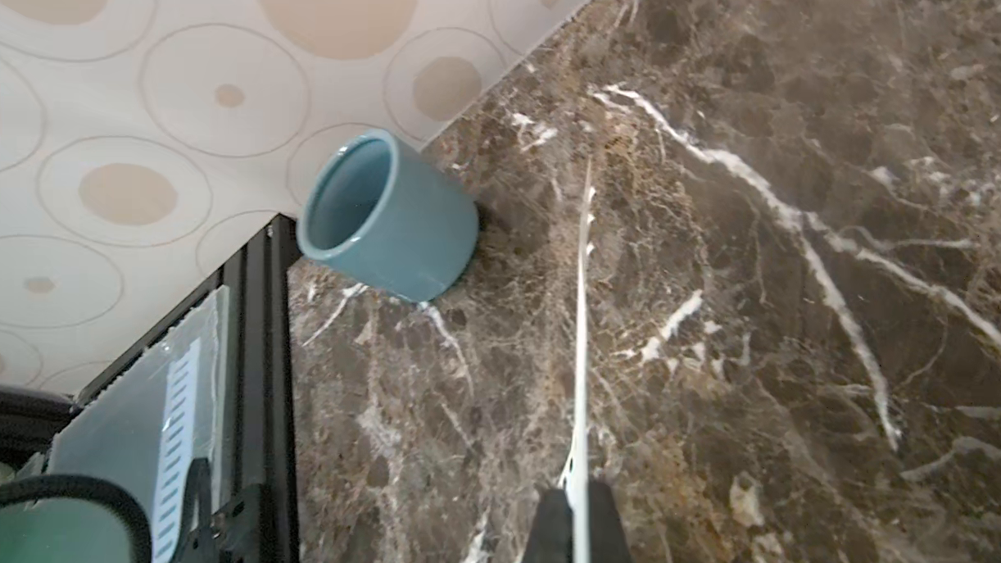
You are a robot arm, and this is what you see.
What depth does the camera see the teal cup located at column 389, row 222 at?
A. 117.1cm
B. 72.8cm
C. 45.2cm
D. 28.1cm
D.
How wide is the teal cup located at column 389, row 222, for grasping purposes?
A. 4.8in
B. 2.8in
B.
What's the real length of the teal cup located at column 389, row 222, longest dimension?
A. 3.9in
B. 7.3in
A.
